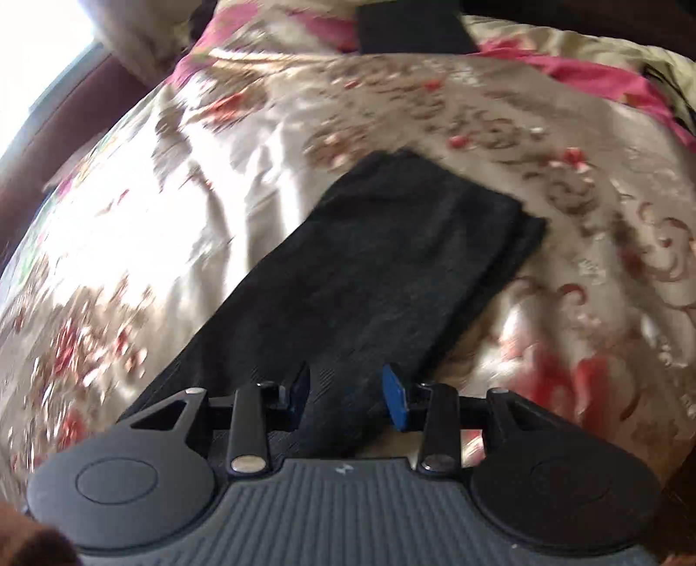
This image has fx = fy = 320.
Give the depth of the surface at (x=357, y=240) relative to the camera.
a) 43 cm b) 156 cm c) 23 cm d) 82 cm

c

Need depth of the surface at (x=492, y=299) from the camera.
a) 34 cm b) 18 cm c) 9 cm

b

What depth would a depth sensor at the camera report for the surface at (x=93, y=114)?
a) 86 cm b) 129 cm

b

The surface at (x=193, y=143) is how far from the surface at (x=574, y=403)?
a) 57 cm b) 35 cm c) 21 cm

a

At what distance from the camera does the surface at (x=574, y=403) appear?
a) 13 cm b) 20 cm

a

Give me the depth of the surface at (x=128, y=295).
a) 45 cm b) 23 cm c) 32 cm

c

Is it the surface at (x=193, y=143) or the surface at (x=105, y=277) that's closer to the camera?
a) the surface at (x=105, y=277) b) the surface at (x=193, y=143)

a

Q: distance between the surface at (x=492, y=299) and the surface at (x=105, y=277)?
a) 66 cm b) 45 cm c) 96 cm d) 140 cm

b

